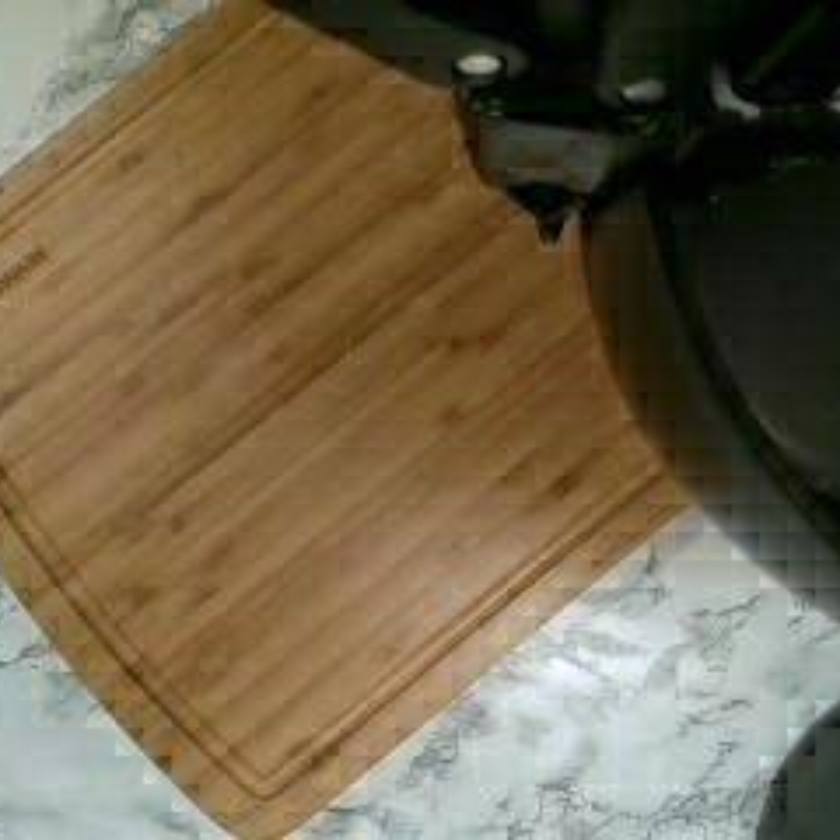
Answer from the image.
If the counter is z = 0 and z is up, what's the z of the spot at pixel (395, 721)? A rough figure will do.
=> ~15 mm
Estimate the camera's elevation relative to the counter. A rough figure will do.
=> ~454 mm
